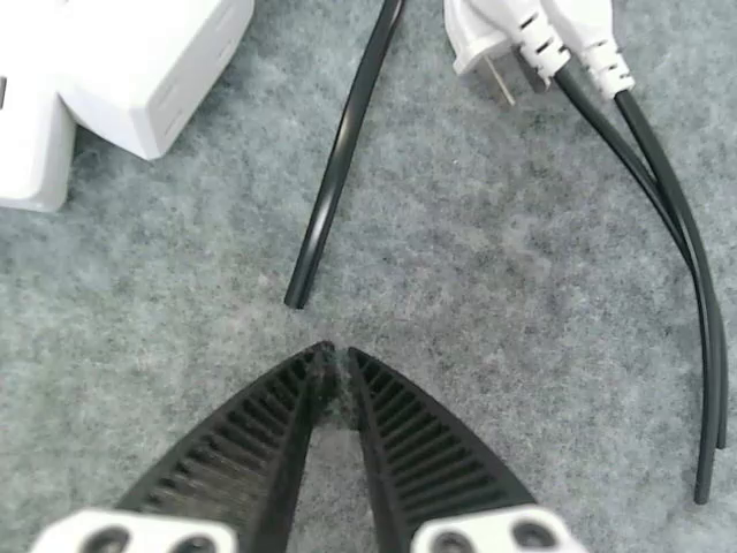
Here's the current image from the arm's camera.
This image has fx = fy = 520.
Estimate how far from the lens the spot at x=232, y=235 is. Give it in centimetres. Approx. 12.7 cm.
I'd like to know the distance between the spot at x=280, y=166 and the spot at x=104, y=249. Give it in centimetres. Approx. 4.5 cm.
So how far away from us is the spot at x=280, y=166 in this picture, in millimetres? Approx. 131 mm.
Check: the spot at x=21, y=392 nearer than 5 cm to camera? No.
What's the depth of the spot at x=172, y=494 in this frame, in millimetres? Approx. 81 mm.
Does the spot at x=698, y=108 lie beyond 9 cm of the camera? Yes.
